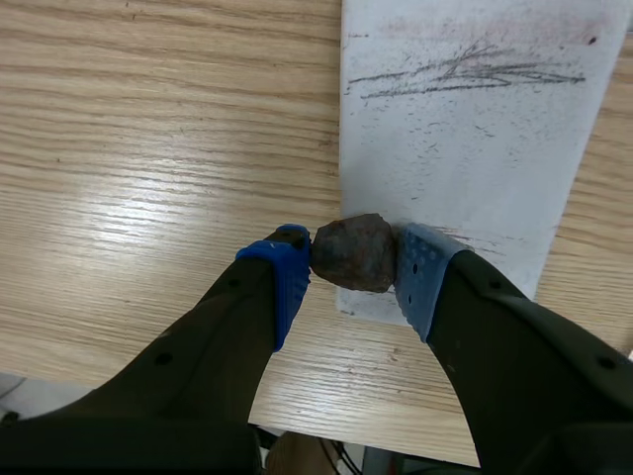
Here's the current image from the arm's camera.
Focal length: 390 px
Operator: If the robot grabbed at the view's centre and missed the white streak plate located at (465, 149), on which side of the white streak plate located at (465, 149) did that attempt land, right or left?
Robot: left
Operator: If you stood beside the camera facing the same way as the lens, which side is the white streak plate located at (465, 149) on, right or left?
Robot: right
